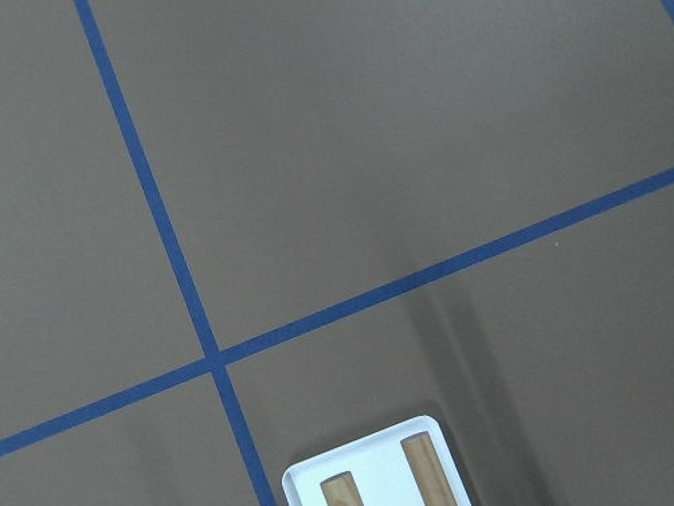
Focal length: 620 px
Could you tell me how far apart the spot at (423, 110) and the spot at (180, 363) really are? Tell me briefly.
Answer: About 24.6 cm apart.
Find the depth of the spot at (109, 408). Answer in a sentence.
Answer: That's 40.4 cm.
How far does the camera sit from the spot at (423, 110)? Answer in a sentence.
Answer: It's about 45.4 cm away.
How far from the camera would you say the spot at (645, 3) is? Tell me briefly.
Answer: Depth: 47.6 cm.
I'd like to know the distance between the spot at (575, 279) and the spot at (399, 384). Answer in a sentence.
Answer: My estimate is 13.9 cm.
